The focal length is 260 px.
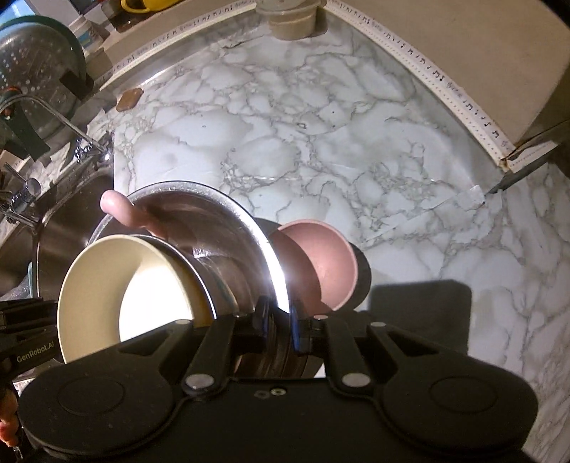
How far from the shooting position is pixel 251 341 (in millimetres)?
96

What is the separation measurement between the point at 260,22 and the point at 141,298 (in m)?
0.525

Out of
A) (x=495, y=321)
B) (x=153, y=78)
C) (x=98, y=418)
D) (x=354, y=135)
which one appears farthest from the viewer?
(x=153, y=78)

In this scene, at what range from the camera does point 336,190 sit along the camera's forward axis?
0.875 ft

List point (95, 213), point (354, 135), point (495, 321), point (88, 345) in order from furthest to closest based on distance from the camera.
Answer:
1. point (95, 213)
2. point (354, 135)
3. point (495, 321)
4. point (88, 345)

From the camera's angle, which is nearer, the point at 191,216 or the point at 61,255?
the point at 191,216

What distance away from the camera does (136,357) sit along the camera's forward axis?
0.061 metres

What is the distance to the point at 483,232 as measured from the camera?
0.223 m

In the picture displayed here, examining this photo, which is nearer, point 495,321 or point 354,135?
point 495,321

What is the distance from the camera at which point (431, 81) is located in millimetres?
224

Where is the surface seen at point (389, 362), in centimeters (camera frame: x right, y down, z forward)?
(3.1, 3.4, 6.6)

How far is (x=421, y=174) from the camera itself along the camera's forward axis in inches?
10.01

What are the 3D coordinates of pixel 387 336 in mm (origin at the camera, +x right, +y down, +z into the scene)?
(35, 31, 78)

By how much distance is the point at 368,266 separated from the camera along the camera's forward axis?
0.782 feet

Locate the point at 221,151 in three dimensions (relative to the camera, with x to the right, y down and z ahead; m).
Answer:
(-0.073, -0.112, 0.310)

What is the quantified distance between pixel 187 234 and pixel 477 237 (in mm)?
275

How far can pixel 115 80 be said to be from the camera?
368mm

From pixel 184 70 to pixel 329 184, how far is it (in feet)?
1.206

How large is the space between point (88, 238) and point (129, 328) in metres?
0.489

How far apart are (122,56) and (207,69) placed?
18.4 cm

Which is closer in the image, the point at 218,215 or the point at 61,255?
the point at 218,215

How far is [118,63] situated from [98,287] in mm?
469

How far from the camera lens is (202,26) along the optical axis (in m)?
0.354
